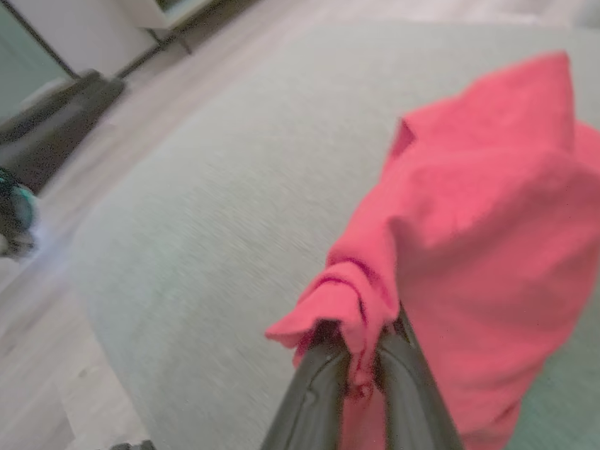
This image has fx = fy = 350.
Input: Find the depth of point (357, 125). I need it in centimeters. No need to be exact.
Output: Around 30 centimeters
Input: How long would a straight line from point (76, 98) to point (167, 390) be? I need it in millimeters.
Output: Around 201 millimeters
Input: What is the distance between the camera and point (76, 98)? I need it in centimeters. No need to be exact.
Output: Around 26 centimeters
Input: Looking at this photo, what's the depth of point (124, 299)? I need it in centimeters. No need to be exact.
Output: Around 32 centimeters
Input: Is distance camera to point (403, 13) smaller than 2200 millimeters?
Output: Yes
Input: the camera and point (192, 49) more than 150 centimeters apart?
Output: Yes
